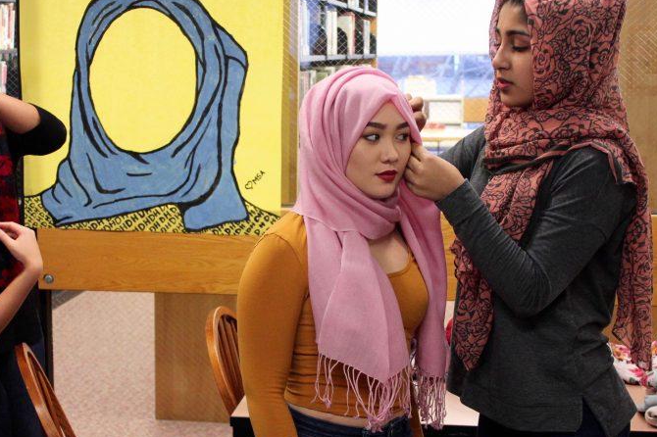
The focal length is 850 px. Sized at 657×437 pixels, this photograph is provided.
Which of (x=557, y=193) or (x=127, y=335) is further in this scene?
(x=127, y=335)

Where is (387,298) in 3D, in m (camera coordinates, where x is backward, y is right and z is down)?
(-1.41, 0.10, 0.13)

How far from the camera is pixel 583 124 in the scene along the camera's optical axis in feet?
4.71

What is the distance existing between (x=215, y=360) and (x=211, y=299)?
3.42 ft

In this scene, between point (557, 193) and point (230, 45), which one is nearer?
point (557, 193)

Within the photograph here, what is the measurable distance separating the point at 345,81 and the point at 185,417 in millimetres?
2178

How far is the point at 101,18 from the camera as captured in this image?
2820 millimetres

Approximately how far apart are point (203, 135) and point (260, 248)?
5.11ft

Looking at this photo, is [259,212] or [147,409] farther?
[147,409]

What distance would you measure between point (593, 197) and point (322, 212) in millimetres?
444

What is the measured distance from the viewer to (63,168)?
290 cm

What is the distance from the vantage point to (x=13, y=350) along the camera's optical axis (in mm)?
1966

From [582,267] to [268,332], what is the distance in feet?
1.75

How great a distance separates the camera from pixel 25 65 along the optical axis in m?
2.85

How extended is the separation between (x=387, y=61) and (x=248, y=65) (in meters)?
0.47

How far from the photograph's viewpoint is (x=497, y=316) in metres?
1.48

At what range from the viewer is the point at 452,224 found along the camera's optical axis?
4.59 feet

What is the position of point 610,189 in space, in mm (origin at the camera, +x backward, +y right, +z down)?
(-1417, 463, -48)

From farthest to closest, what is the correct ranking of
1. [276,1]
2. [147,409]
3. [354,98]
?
[147,409] > [276,1] > [354,98]

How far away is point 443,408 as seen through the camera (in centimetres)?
157

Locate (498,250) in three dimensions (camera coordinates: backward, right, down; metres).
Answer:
(-1.38, 0.27, 0.05)

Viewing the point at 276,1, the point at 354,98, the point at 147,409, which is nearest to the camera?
the point at 354,98

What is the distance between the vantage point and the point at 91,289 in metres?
2.92
